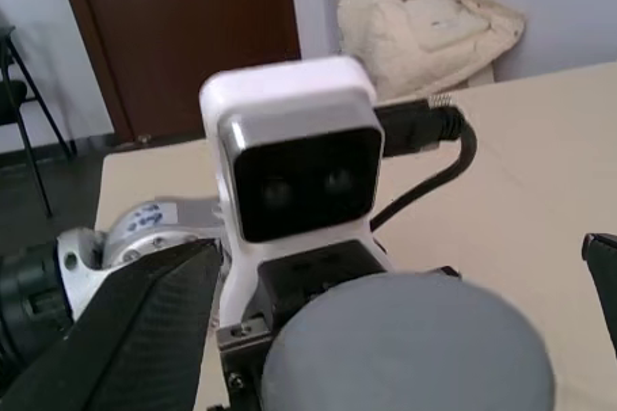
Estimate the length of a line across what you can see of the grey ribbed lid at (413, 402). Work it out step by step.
Physical size ≈ 4.1 cm
Endpoints: (263, 402), (552, 402)
Size in the image = 552 − 263 = 289 px
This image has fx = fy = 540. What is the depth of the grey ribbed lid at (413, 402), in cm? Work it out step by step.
Depth = focal length × physical size ÷ size in the image = 540 × 4.1 ÷ 289 = 7.7 cm
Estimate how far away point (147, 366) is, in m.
0.068
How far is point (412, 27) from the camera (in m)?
1.086
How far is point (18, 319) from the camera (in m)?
0.196
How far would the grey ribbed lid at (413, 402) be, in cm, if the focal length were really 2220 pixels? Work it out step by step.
Depth = focal length × physical size ÷ size in the image = 2220 × 4.1 ÷ 289 = 31.5 cm
